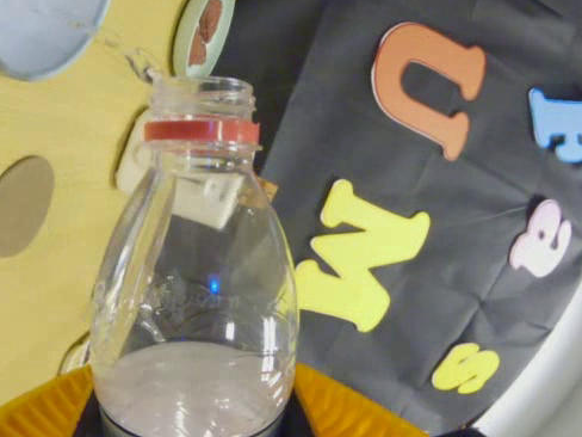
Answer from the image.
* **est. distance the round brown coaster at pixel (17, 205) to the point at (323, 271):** 27.3 inches.
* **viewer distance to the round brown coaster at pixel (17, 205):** 11.9 inches.
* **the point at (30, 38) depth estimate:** 4.1 inches.
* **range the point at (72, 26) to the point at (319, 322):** 35.5 inches.
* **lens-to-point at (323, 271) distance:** 35.1 inches.
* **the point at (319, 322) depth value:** 36.4 inches.
